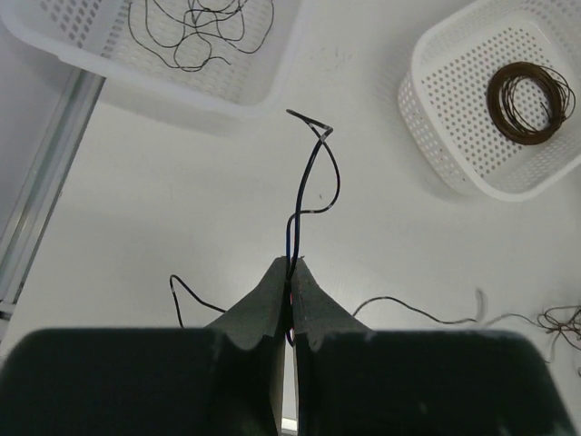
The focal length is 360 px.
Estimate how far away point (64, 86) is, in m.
0.445
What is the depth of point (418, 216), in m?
0.487
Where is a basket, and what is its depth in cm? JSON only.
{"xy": [493, 34], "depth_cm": 54.6}
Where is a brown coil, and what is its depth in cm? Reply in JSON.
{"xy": [509, 122], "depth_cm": 53.0}
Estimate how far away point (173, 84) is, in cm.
33.6
